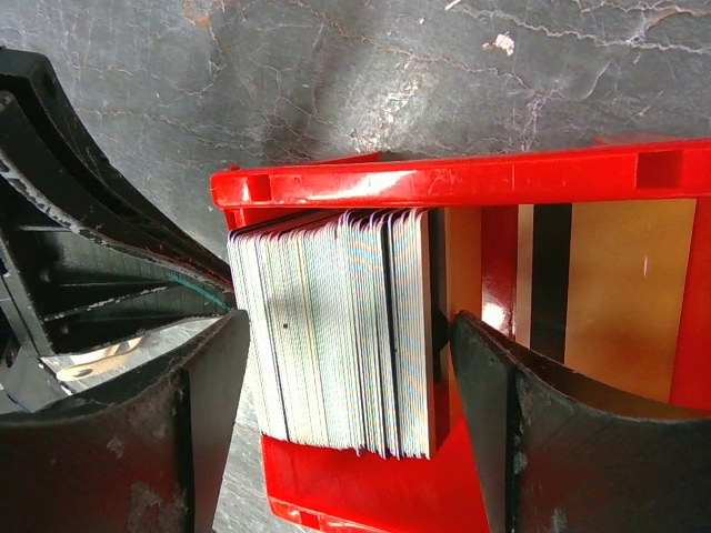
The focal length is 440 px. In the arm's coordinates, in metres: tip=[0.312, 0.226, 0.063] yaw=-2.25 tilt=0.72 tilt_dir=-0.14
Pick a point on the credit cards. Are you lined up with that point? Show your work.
Credit cards: at (332, 333)
Spot straight below the gripper: (347, 319)
Error right in the image ≈ -0.003 m
Error up in the image ≈ -0.004 m
Image right, in the arm's axes = (cos(yaw), sin(yaw)) = (cos(-2.25), sin(-2.25)) = (-0.628, -0.778)
Image up, in the arm's axes = (-sin(yaw), cos(yaw)) = (0.778, -0.628)
Move = error right × image right + error up × image up = -0.003 × (-0.628, -0.778) + (-0.004) × (0.778, -0.628) = (-0.001, 0.005) m
Target = tip + move = (0.312, 0.226) + (-0.001, 0.005) = (0.311, 0.231) m
Distance to move = √((-0.001)² + 0.005²) = 0.005 m
Lined up (within 0.02 m)? 0.005 < 0.02, so yes
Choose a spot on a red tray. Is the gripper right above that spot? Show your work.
Red tray: at (444, 183)
Spot straight below the gripper: (347, 319)
Error right in the image ≈ 0.037 m
Error up in the image ≈ 0.049 m
Image right, in the arm's axes = (cos(yaw), sin(yaw)) = (cos(-2.25), sin(-2.25)) = (-0.628, -0.778)
Image up, in the arm's axes = (-sin(yaw), cos(yaw)) = (0.778, -0.628)
Move = error right × image right + error up × image up = 0.037 × (-0.628, -0.778) + 0.049 × (0.778, -0.628) = (0.015, -0.060) m
Target = tip + move = (0.312, 0.226) + (0.015, -0.060) = (0.327, 0.166) m
Distance to move = √(0.015² + (-0.060)²) = 0.062 m
Lined up (within 0.02 m)? 0.062 ≥ 0.02, so no
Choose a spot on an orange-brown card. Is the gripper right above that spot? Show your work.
Orange-brown card: at (622, 289)
Spot straight below the gripper: (347, 319)
Error right in the image ≈ 0.088 m
Error up in the image ≈ 0.007 m
Image right, in the arm's axes = (cos(yaw), sin(yaw)) = (cos(-2.25), sin(-2.25)) = (-0.628, -0.778)
Image up, in the arm's axes = (-sin(yaw), cos(yaw)) = (0.778, -0.628)
Move = error right × image right + error up × image up = 0.088 × (-0.628, -0.778) + 0.007 × (0.778, -0.628) = (-0.050, -0.073) m
Target = tip + move = (0.312, 0.226) + (-0.050, -0.073) = (0.262, 0.153) m
Distance to move = √((-0.050)² + (-0.073)²) = 0.088 m
Lined up (within 0.02 m)? 0.088 ≥ 0.02, so no
